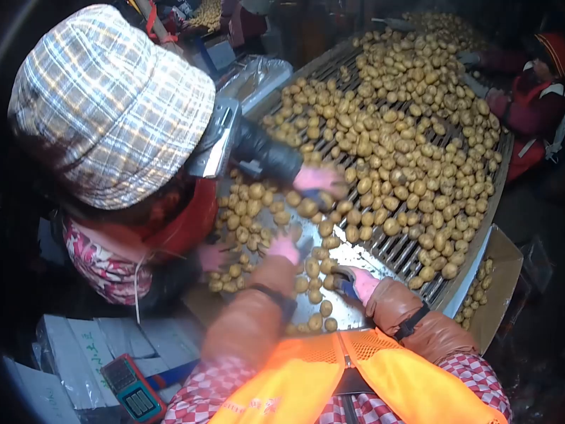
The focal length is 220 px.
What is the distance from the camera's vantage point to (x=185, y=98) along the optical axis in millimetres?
176

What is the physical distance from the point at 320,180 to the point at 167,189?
1.363 feet

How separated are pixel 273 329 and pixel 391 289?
25.6cm

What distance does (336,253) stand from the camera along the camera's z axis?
63.4 centimetres

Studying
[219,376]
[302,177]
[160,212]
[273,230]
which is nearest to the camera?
[219,376]

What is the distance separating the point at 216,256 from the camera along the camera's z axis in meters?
0.655

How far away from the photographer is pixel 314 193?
608 mm

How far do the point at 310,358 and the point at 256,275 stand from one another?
9.59 inches

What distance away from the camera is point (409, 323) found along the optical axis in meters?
0.333

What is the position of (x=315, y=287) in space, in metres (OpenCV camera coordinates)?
(0.093, 0.218, 0.599)

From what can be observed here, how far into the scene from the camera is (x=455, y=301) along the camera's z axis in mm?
471

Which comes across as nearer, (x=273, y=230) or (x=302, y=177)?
(x=302, y=177)

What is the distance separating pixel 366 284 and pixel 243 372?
1.043ft

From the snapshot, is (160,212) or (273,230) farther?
(273,230)

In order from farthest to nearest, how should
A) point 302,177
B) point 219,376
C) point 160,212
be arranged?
1. point 302,177
2. point 160,212
3. point 219,376

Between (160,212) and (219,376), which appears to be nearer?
(219,376)

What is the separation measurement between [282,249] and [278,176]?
20.2 centimetres

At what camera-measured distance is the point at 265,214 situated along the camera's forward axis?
2.388 ft

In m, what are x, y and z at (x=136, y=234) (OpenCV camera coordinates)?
(-0.267, 0.044, 0.329)

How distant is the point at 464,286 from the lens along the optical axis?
1.540 feet

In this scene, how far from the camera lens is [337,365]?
0.796ft

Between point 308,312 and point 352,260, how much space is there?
0.206 metres

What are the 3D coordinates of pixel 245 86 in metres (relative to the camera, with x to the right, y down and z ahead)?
(-0.209, -0.669, 1.020)
